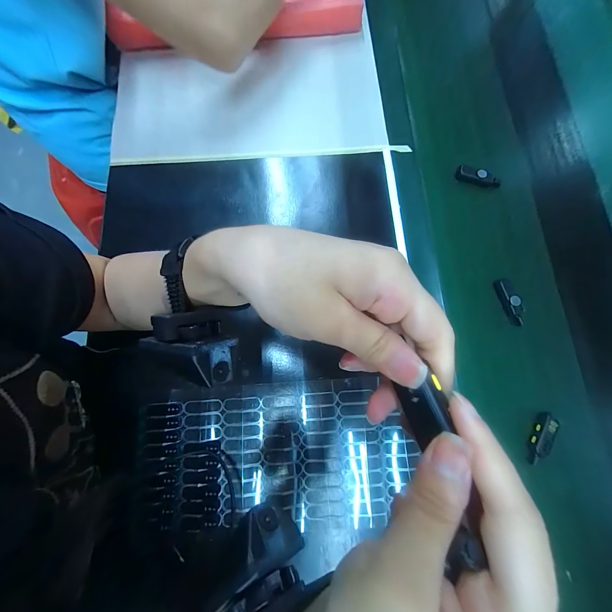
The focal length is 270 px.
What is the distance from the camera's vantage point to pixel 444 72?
29.74 inches

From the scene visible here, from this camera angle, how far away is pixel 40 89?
1.287 ft

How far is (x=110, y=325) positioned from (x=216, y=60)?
12.96 inches

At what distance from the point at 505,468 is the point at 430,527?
0.03 meters

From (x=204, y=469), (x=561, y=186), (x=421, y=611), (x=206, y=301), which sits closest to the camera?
(x=421, y=611)

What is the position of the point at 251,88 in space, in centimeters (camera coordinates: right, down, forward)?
(-8.0, -31.6, 39.9)

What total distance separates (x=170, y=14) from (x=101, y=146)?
28.4cm

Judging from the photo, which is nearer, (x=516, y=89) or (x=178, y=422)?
(x=178, y=422)

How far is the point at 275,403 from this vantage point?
29.3 centimetres

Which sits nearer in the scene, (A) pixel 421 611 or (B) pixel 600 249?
(A) pixel 421 611

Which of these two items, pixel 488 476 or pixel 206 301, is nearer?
pixel 488 476

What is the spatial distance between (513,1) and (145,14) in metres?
0.93

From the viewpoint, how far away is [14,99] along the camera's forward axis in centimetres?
39.8

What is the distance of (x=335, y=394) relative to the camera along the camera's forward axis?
0.30 meters

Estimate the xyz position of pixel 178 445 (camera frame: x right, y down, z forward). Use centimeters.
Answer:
(-13.0, 14.1, 27.9)

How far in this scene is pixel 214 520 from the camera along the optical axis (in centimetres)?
26.3

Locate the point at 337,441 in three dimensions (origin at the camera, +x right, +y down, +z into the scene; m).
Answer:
(0.033, 0.140, 0.284)

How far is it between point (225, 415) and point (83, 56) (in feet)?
1.68

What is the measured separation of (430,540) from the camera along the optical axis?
87mm

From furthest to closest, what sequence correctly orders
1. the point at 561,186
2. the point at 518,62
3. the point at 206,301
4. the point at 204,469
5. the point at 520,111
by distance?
the point at 561,186 > the point at 520,111 > the point at 518,62 > the point at 204,469 > the point at 206,301

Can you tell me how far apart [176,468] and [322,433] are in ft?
0.49

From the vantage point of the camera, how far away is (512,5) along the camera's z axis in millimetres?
702

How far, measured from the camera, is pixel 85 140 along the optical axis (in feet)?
1.52
